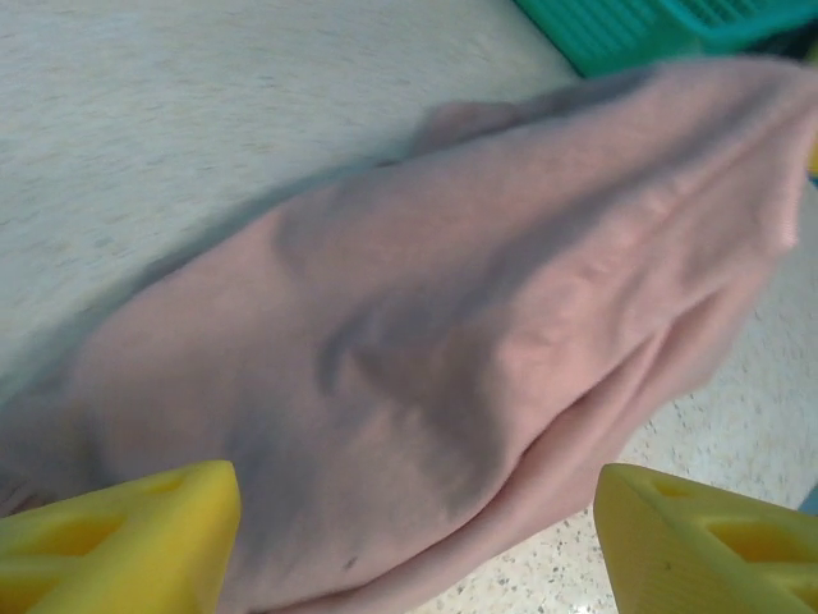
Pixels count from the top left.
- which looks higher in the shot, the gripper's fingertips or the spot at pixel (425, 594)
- The gripper's fingertips
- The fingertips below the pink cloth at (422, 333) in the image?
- Yes
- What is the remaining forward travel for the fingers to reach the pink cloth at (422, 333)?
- 3.6 inches
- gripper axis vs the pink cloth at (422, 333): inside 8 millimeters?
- No
